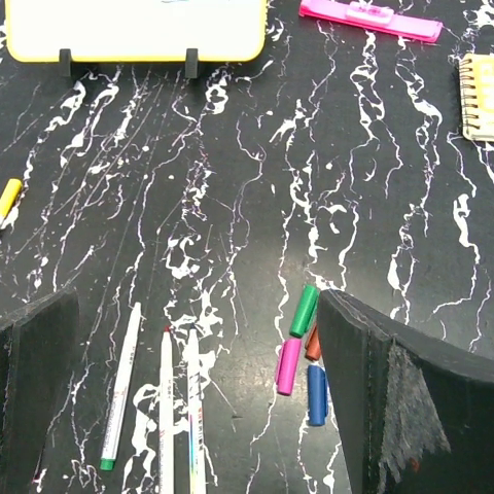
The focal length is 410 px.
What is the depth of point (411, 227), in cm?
35.4
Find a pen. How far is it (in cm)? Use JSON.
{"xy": [120, 390], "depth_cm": 31.6}
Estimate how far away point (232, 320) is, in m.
0.338
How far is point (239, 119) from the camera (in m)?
0.428
